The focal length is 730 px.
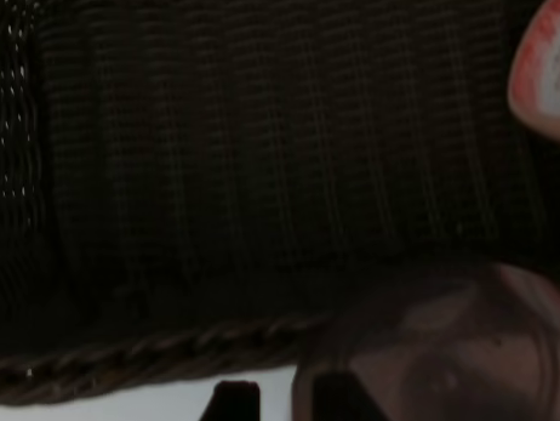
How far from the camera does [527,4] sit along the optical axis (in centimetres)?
31.1

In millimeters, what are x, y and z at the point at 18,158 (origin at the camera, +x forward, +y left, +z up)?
(301, 106, 21)

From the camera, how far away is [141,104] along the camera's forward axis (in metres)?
0.315

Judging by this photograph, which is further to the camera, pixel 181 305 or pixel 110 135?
pixel 110 135

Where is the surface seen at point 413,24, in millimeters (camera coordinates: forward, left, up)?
(313, -56, 78)

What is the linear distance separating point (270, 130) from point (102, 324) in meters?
0.107

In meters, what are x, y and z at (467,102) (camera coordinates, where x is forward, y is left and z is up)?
(0.308, -0.078, 0.045)

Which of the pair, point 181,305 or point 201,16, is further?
point 201,16

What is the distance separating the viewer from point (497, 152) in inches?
12.04

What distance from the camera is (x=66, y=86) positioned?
1.037 ft

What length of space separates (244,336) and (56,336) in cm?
7.1

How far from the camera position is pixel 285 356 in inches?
8.27

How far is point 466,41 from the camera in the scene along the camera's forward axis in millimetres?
311

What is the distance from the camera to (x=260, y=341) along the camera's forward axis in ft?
0.693

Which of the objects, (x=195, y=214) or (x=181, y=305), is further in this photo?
(x=195, y=214)

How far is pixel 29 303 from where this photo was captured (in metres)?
0.279

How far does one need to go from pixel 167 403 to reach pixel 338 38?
0.555 ft

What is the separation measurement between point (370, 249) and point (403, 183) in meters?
0.031

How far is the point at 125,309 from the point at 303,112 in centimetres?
11.0

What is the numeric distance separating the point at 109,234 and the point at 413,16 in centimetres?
15.8

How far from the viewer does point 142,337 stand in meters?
0.214
